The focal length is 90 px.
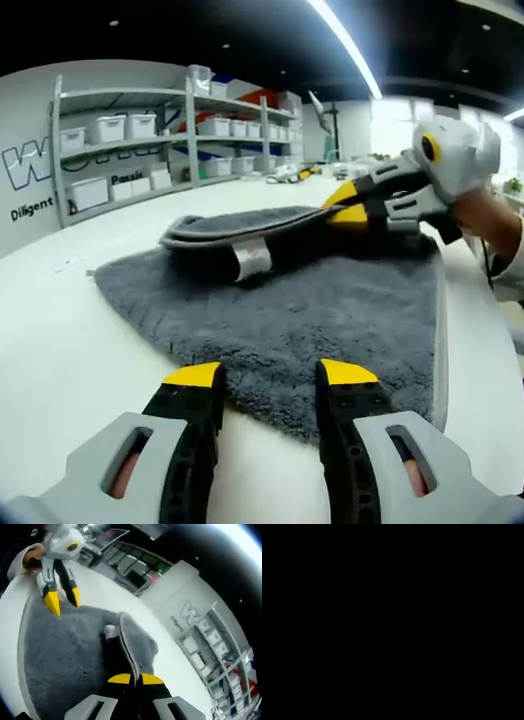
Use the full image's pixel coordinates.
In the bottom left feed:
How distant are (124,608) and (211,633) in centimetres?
199.9

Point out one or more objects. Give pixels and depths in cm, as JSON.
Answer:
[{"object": "lettered wall", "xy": [186, 617], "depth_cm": 232.6}]

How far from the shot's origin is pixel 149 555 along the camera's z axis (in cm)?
346.0

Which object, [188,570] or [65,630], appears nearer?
[65,630]

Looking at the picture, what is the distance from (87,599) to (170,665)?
396 mm

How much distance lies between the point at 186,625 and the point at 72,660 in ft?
8.90

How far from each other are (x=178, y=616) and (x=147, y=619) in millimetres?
2155

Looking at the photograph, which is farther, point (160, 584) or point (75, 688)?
point (160, 584)

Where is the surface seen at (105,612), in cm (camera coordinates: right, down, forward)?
(-7.2, -2.9, 26.5)

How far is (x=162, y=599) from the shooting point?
8.286ft

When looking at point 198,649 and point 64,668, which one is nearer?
point 64,668

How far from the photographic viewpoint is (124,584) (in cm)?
240.5

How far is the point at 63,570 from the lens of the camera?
154mm

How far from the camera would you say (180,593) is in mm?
2401

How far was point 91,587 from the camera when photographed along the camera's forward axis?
1.139 ft

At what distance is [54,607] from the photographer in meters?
0.13

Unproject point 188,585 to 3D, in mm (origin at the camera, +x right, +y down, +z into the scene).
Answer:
(1642, -1112, 2287)

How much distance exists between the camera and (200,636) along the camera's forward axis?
6.755 feet
